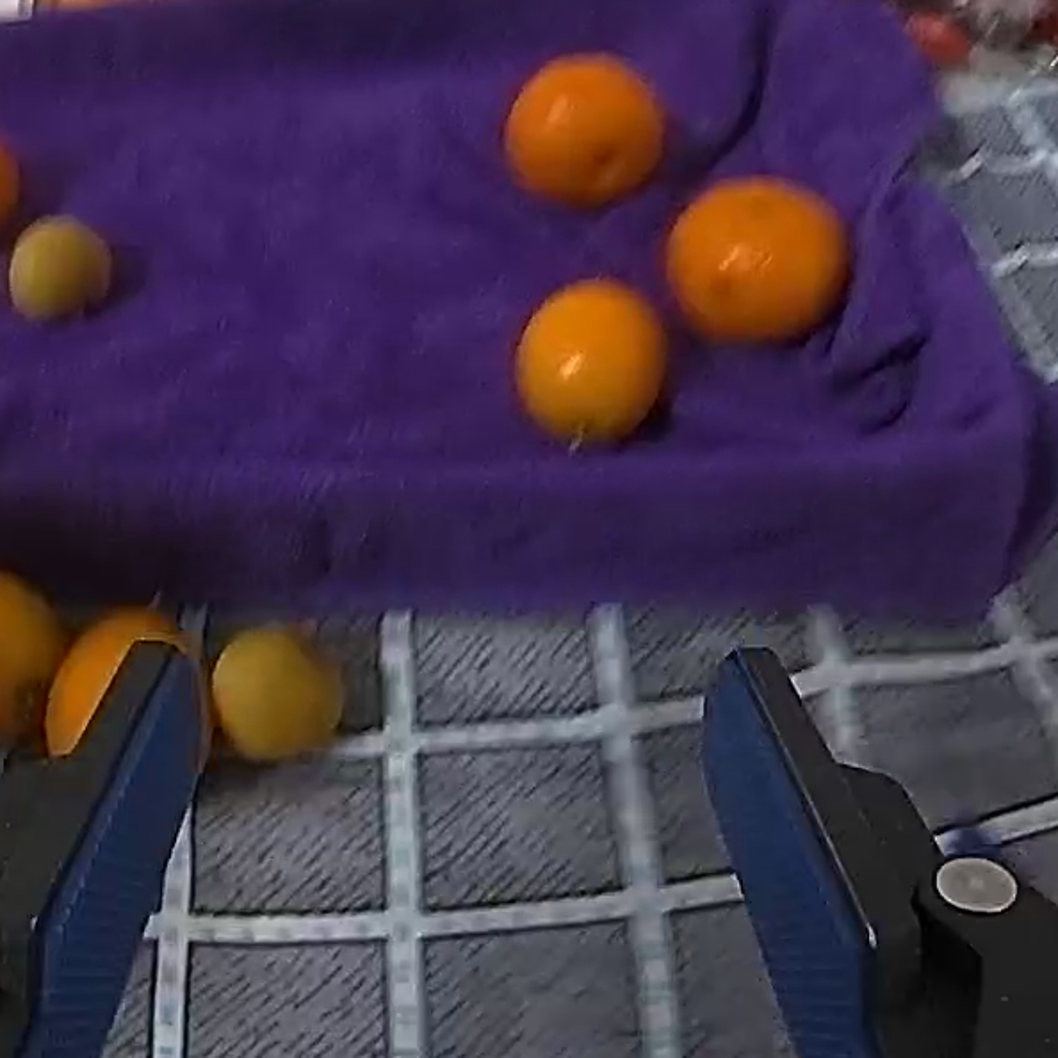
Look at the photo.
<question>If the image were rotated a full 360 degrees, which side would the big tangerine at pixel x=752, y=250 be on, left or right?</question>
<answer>Right.</answer>
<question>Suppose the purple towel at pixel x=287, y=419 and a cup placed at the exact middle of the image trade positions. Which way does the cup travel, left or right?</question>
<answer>Left.</answer>
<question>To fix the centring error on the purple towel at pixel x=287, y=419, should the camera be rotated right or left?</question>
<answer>Left.</answer>
